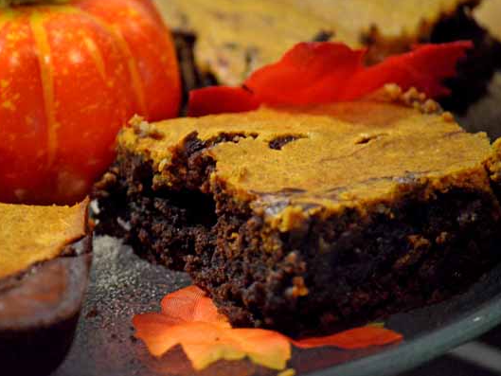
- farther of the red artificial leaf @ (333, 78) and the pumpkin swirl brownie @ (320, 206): the red artificial leaf
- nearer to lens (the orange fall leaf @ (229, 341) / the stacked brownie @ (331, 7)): the orange fall leaf
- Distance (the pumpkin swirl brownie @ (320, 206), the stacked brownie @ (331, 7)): 10.2 centimeters
